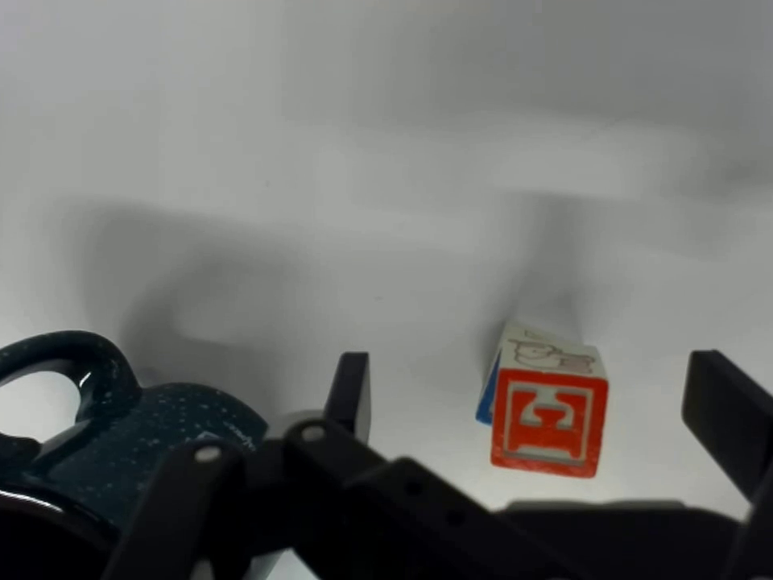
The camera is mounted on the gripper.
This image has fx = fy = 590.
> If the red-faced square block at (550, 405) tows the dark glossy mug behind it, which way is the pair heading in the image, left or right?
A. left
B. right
B. right
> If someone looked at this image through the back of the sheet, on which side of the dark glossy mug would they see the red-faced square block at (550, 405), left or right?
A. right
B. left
B. left
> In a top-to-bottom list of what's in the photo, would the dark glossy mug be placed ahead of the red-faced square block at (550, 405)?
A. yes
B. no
B. no
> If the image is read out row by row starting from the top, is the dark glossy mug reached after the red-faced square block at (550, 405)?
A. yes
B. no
A. yes
